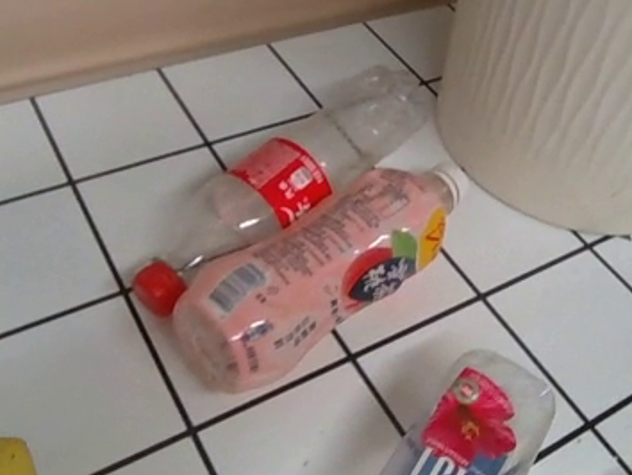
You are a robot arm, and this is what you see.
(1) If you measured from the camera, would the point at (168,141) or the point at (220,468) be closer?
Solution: The point at (220,468).
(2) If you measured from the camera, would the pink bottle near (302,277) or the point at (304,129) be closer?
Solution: The pink bottle near (302,277).
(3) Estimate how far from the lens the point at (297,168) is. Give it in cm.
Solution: 42.9 cm.
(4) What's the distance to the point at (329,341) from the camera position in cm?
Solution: 41.9 cm.
